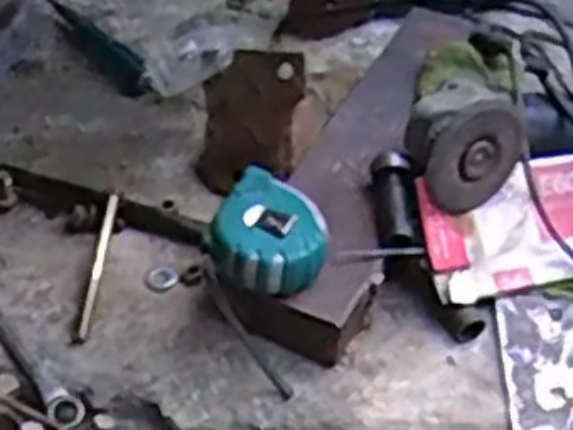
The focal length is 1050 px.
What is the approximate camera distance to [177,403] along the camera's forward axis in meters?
0.816

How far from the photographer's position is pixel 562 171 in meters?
0.927

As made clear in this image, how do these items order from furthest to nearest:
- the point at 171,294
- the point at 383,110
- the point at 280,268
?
the point at 383,110
the point at 171,294
the point at 280,268

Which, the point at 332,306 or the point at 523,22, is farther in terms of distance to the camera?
the point at 523,22

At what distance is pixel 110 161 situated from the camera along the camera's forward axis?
1.023 m

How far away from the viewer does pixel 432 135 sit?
85.0cm

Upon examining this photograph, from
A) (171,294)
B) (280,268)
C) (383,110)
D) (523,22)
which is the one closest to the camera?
(280,268)

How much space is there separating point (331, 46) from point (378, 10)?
70mm

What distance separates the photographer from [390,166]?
0.903 meters

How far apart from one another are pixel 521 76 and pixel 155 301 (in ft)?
1.277

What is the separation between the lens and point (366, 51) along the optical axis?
1.150 m

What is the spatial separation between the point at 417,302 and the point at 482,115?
0.542 ft

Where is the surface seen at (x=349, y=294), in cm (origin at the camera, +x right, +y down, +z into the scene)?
(4.9, 6.2, 82.2)

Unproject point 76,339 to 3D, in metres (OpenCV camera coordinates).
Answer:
(-0.167, 0.099, 0.844)

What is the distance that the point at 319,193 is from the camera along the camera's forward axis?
36.03 inches

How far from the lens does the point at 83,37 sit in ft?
3.761

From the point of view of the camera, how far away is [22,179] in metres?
0.957

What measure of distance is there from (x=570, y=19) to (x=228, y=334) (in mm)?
678

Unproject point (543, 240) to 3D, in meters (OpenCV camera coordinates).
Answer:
(0.217, 0.021, 0.887)

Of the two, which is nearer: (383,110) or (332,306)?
(332,306)

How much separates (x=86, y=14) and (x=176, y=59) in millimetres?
272

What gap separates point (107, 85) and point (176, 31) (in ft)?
0.400
